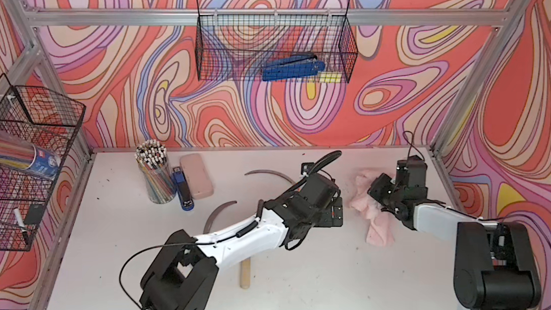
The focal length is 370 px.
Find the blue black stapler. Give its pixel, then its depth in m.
(186, 202), 1.069 m
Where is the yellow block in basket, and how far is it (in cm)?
(331, 77), 85.8 cm
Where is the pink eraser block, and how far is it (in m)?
(202, 187), 1.098 m
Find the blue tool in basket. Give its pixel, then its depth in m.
(308, 66), 0.873 m
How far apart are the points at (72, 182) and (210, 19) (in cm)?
68.1
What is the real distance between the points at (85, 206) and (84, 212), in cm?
2.3
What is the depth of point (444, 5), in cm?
91.7
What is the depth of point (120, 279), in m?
0.54
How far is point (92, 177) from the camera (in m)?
1.16
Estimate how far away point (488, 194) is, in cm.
101.6
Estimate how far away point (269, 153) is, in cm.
123.7
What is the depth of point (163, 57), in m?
1.02
